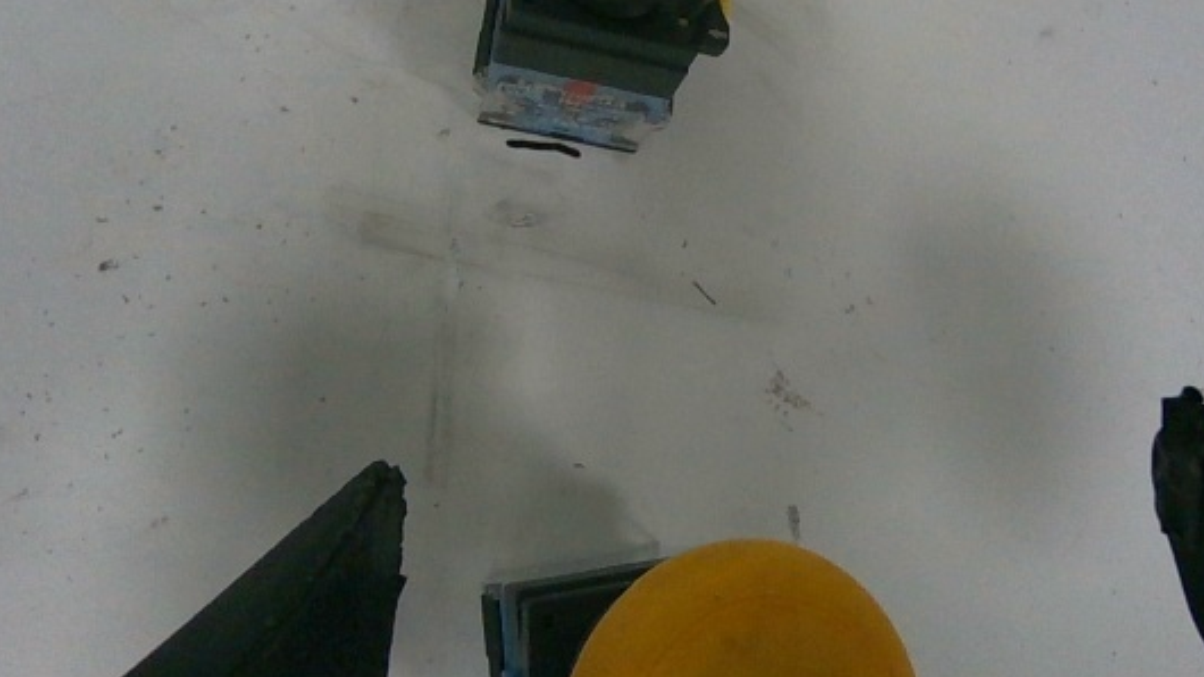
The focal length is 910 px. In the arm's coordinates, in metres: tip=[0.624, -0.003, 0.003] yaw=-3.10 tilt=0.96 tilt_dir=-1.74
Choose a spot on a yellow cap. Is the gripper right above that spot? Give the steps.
Yellow cap: pixel (743, 671)
Going straight down, the gripper lands at: (594, 530)
Offset right in the picture: about -0.002 m
Offset up in the picture: about -0.021 m
Picture right, in the arm's axes = (cos(yaw), sin(yaw)) = (cos(-3.10), sin(-3.10)) = (-0.999, -0.042)
Picture up, in the arm's axes = (-sin(yaw), cos(yaw)) = (0.042, -0.999)
Move = offset right * picture right + offset up * picture up = -0.002 * (-0.999, -0.042) + (-0.021) * (0.042, -0.999) = (0.001, 0.021) m
New position = tip + move = (0.624, -0.003) + (0.001, 0.021) = (0.625, 0.018) m
Distance to move = sqrt(0.001^2 + 0.021^2) = 0.021 m
Lined up (within 0.02 m)? 0.021 >= 0.02, so no
